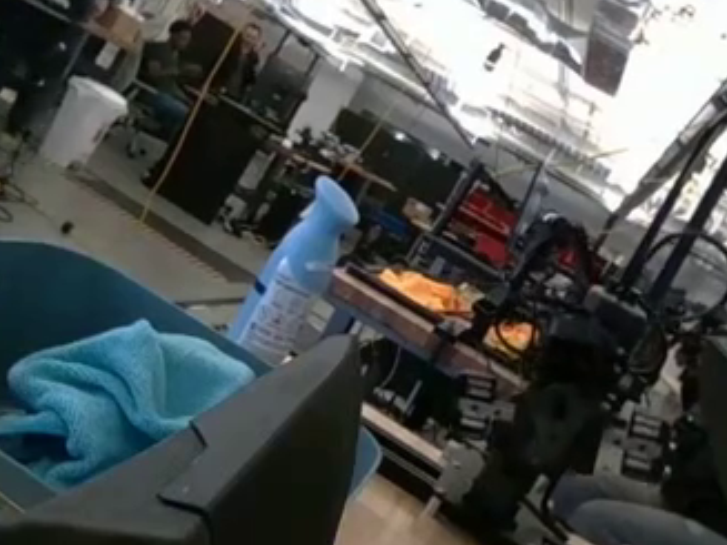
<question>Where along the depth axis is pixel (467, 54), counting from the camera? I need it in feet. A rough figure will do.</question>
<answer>19 feet</answer>
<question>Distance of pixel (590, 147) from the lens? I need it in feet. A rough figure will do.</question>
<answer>18 feet</answer>
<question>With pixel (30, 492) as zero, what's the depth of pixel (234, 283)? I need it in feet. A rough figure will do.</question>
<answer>15 feet</answer>
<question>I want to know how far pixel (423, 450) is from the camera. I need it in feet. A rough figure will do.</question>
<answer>3 feet</answer>
